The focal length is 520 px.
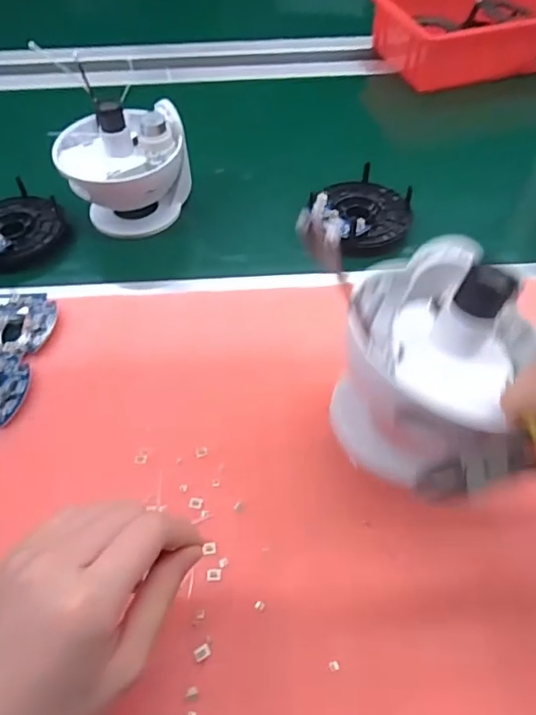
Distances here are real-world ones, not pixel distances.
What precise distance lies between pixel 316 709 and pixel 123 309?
0.314 metres

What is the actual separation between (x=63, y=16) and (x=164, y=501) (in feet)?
4.203

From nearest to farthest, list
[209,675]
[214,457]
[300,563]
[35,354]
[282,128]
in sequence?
[209,675]
[300,563]
[214,457]
[35,354]
[282,128]

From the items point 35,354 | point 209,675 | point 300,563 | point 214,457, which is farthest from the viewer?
point 35,354

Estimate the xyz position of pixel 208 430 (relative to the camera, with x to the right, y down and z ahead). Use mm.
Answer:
(-42, 52, 371)

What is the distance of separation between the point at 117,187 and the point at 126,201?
0.063 feet

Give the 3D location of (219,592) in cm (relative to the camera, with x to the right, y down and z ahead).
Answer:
(-2.8, 13.7, 30.3)

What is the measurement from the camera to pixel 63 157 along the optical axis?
1.581ft

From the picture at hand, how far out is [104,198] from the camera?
1.569ft

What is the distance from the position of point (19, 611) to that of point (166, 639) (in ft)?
0.378

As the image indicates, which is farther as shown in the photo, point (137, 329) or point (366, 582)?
point (137, 329)

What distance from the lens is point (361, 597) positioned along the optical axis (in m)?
0.295

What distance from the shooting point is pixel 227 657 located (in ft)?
0.930

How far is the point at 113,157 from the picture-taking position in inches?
19.07

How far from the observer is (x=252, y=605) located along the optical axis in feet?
0.982

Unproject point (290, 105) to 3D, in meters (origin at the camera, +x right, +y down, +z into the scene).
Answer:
(0.032, -0.358, 0.738)

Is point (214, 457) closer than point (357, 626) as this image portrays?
No

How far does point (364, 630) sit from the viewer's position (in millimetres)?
286

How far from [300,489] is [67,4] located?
1.309 meters

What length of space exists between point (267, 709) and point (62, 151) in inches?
18.70

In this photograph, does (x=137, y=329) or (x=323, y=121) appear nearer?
(x=137, y=329)

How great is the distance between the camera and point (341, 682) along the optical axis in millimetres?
275

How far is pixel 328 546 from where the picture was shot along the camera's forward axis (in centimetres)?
30.9
